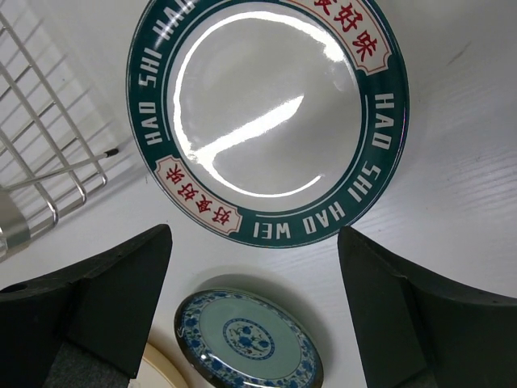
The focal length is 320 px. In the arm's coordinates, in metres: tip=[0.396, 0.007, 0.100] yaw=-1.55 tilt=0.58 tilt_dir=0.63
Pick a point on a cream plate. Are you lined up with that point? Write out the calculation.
Cream plate: at (268, 105)
Going straight down, the gripper lands at: (297, 177)
Error right in the picture ≈ -0.021 m
Error up in the picture ≈ 0.046 m
Picture right, in the arm's axes = (cos(yaw), sin(yaw)) = (cos(-1.55), sin(-1.55)) = (0.021, -1.000)
Picture up, in the arm's axes = (-sin(yaw), cos(yaw)) = (1.000, 0.021)
Move = error right · picture right + error up · picture up = -0.021 · (0.021, -1.000) + 0.046 · (1.000, 0.021) = (0.046, 0.022) m
New position = tip + move = (0.396, 0.007) + (0.046, 0.022) = (0.442, 0.029) m
Length of the move = √(0.046² + 0.022²) = 0.051 m
Lined up (within 0.02 m)? 0.051 ≥ 0.02, so no
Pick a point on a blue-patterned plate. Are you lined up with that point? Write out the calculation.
Blue-patterned plate: at (239, 341)
Going straight down, the gripper lands at: (297, 177)
Error right in the picture ≈ -0.053 m
Error up in the picture ≈ -0.183 m
Picture right, in the arm's axes = (cos(yaw), sin(yaw)) = (cos(-1.55), sin(-1.55)) = (0.021, -1.000)
Picture up, in the arm's axes = (-sin(yaw), cos(yaw)) = (1.000, 0.021)
Move = error right · picture right + error up · picture up = -0.053 · (0.021, -1.000) + (-0.183) · (1.000, 0.021) = (-0.184, 0.049) m
New position = tip + move = (0.396, 0.007) + (-0.184, 0.049) = (0.212, 0.056) m
Length of the move = √((-0.184)² + 0.049²) = 0.190 m
Lined up (within 0.02 m)? 0.190 ≥ 0.02, so no
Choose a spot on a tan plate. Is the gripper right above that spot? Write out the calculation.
Tan plate: at (157, 373)
Going straight down, the gripper lands at: (297, 177)
Error right in the picture ≈ -0.153 m
Error up in the picture ≈ -0.261 m
Picture right, in the arm's axes = (cos(yaw), sin(yaw)) = (cos(-1.55), sin(-1.55)) = (0.021, -1.000)
Picture up, in the arm's axes = (-sin(yaw), cos(yaw)) = (1.000, 0.021)
Move = error right · picture right + error up · picture up = -0.153 · (0.021, -1.000) + (-0.261) · (1.000, 0.021) = (-0.264, 0.148) m
New position = tip + move = (0.396, 0.007) + (-0.264, 0.148) = (0.132, 0.155) m
Length of the move = √((-0.264)² + 0.148²) = 0.303 m
Lined up (within 0.02 m)? 0.303 ≥ 0.02, so no
